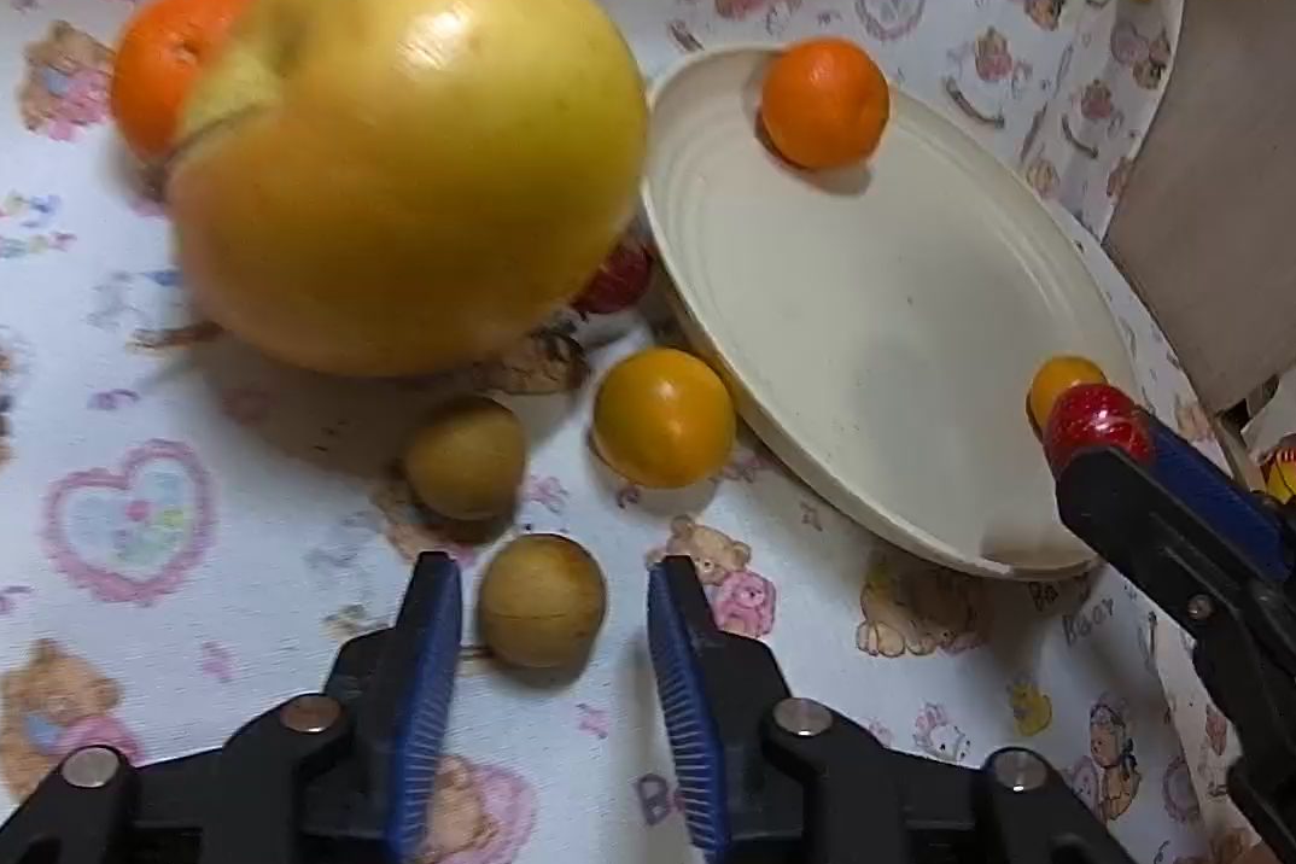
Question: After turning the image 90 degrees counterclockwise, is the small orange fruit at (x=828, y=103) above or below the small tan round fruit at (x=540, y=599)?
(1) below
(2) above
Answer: (2)

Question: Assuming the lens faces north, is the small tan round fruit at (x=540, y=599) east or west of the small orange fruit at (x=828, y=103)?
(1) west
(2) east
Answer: (1)

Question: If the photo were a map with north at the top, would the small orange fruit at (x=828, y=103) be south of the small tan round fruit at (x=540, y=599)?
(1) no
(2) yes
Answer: (1)

